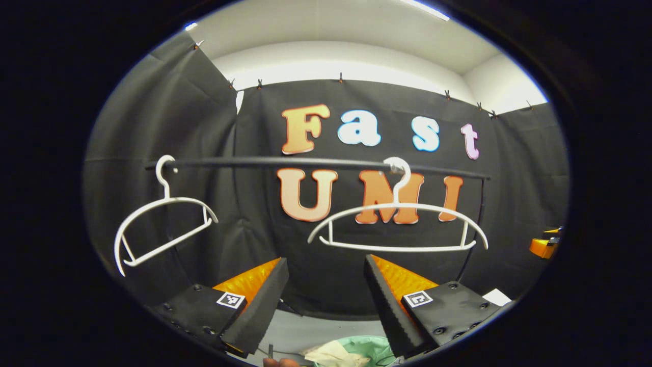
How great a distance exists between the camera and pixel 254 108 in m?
1.016

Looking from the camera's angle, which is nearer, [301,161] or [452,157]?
[301,161]

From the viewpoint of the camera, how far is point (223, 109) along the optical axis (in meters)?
0.830

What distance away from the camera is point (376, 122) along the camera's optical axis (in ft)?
2.952

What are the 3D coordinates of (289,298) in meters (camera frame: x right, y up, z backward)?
(-0.303, -1.081, -1.022)

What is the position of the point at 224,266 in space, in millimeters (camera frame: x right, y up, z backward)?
(-614, -562, -726)

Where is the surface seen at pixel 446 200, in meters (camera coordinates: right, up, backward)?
(0.779, -0.117, -0.832)

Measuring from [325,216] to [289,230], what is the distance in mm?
271

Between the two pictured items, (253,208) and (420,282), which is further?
(253,208)

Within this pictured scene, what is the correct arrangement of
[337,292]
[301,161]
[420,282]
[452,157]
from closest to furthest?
[420,282] < [301,161] < [452,157] < [337,292]

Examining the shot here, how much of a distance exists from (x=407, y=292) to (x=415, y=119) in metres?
1.096

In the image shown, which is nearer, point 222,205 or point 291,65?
point 222,205

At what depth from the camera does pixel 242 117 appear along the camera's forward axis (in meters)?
1.019

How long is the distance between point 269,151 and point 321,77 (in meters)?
0.791

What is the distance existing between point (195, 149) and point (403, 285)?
2.976ft

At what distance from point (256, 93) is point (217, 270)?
144.0 cm

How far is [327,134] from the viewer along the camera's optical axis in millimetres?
937

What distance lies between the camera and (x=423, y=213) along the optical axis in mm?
861

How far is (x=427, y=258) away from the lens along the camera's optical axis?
85.8 centimetres

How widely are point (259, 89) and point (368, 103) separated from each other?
856 millimetres

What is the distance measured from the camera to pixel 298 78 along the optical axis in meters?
1.041

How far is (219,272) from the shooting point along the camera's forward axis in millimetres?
665

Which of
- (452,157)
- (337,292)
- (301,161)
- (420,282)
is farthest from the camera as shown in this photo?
(337,292)
